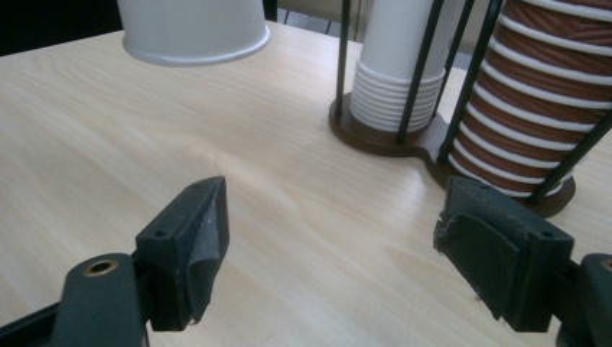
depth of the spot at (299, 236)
198 mm
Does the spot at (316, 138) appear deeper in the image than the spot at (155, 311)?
Yep
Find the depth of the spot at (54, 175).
233 mm
